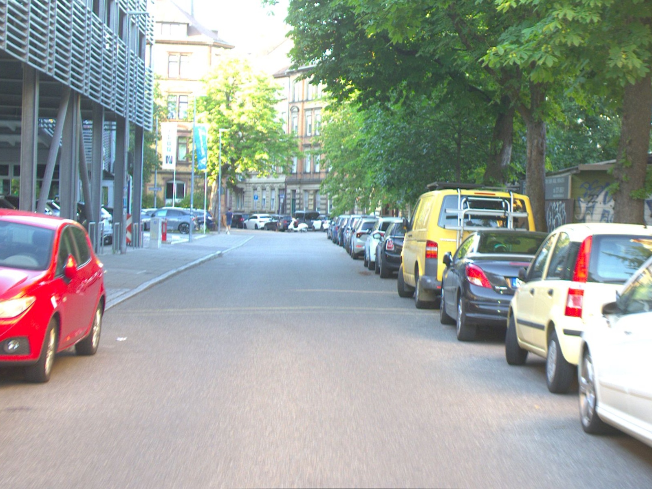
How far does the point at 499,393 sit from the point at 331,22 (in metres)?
25.5

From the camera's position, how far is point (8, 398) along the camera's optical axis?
11.1 m

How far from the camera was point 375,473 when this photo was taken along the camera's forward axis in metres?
8.07

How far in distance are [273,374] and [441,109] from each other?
35.6 metres

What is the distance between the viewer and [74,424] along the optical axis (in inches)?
389

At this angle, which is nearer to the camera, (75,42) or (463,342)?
(463,342)

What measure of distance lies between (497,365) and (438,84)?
25465mm

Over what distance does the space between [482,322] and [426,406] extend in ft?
19.5

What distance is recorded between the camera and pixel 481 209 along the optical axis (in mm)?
21747

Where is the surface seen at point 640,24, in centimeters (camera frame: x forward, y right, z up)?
(1870, 422, 293)

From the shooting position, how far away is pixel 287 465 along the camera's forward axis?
27.2ft

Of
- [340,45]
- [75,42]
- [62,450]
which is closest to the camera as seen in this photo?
[62,450]

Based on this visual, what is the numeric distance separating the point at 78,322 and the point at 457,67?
2671 centimetres

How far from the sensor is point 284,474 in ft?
26.3

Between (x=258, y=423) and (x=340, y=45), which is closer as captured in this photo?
(x=258, y=423)

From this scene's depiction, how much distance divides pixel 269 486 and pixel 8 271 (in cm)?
521

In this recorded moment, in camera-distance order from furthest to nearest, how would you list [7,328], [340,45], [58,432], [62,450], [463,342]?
[340,45] > [463,342] > [7,328] > [58,432] > [62,450]

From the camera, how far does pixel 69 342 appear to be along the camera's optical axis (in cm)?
1252

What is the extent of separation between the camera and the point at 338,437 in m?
9.33

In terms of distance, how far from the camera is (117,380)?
40.7ft

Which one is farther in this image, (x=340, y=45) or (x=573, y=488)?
(x=340, y=45)

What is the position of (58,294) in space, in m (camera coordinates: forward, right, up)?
(12.06, -2.30, -0.43)

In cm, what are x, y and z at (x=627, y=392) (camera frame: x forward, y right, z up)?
(871, 189, -92)
